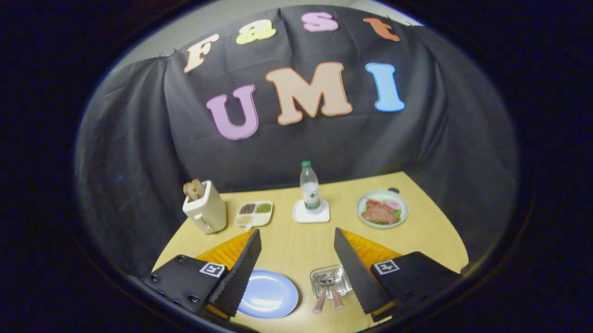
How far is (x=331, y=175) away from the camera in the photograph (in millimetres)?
779

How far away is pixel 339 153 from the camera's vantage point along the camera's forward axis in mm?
722

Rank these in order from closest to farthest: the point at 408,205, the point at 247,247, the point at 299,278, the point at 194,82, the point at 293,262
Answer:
the point at 247,247 → the point at 299,278 → the point at 293,262 → the point at 408,205 → the point at 194,82

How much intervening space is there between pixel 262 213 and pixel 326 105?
1.967ft

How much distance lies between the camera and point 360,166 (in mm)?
742

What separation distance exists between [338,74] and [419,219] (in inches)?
29.93

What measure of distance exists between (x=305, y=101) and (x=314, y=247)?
2.169 feet

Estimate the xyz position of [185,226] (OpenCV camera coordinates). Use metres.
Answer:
(-0.566, 0.306, 0.547)

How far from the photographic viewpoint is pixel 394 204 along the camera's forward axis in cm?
47.8

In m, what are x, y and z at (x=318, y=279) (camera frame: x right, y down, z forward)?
(0.048, 0.312, 0.292)

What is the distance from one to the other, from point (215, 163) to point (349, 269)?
877mm

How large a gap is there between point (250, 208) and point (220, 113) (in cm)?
56.2

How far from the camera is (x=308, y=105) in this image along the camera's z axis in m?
0.62

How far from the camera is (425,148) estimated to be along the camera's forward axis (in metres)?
0.63

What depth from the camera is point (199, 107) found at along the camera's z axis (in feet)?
2.04

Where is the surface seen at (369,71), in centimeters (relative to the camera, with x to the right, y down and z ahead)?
(32.8, -54.7, 49.7)

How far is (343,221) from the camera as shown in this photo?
493mm

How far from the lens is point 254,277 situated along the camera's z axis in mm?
304

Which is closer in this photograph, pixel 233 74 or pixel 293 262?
pixel 293 262

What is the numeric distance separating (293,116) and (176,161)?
800 mm

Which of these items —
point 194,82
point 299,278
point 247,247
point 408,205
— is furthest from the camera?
point 194,82

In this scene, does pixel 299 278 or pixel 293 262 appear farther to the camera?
pixel 293 262

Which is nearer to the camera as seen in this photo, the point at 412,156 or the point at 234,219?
the point at 234,219
